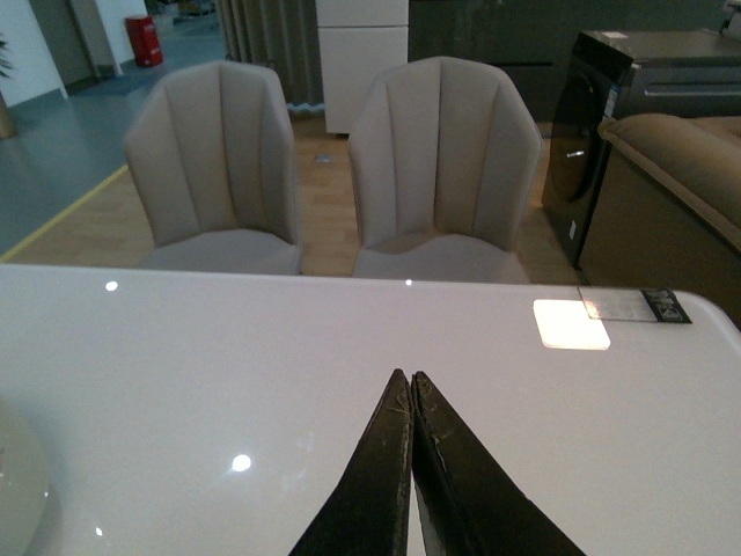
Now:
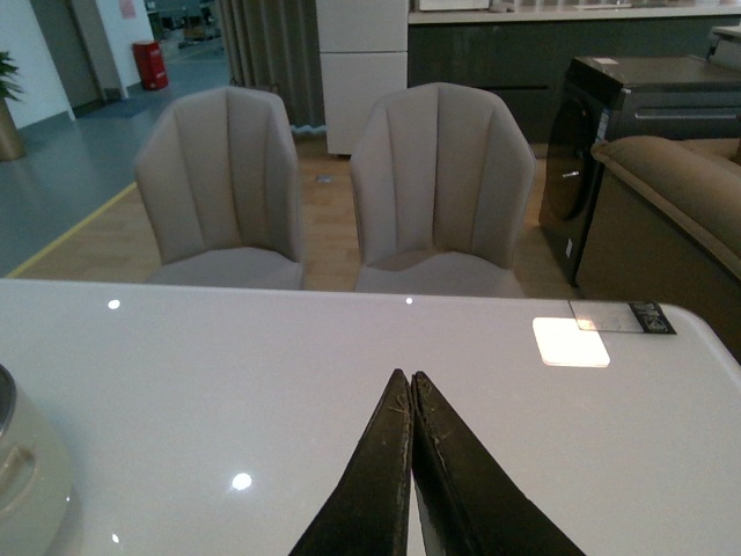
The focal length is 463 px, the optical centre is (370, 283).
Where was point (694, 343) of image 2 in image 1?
[710, 333]
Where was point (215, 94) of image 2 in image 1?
[208, 69]
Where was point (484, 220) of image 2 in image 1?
[487, 201]
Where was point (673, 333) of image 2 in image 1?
[688, 322]
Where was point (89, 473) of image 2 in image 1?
[72, 469]
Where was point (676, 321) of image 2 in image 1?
[691, 309]
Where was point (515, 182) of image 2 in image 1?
[520, 161]
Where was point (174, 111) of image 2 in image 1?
[164, 87]
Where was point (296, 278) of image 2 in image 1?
[294, 261]
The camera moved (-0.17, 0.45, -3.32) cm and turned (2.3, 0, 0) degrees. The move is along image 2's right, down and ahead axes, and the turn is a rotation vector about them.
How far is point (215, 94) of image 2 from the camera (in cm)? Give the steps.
In image 1: (208, 69)
Lens distortion: small
Without the rotation = (208, 69) rotated by (-2.3, 0, 0) degrees = (211, 91)
Parallax in x = 211 − 215 = -4 px, too small to triangulate
Depth ≈ 114.5 cm
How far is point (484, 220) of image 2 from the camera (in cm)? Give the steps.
In image 1: (487, 201)
Lens distortion: small
Without the rotation = (487, 201) rotated by (-2.3, 0, 0) degrees = (486, 220)
Parallax in x = 486 − 484 = 2 px, too small to triangulate
Depth ≈ 117.1 cm
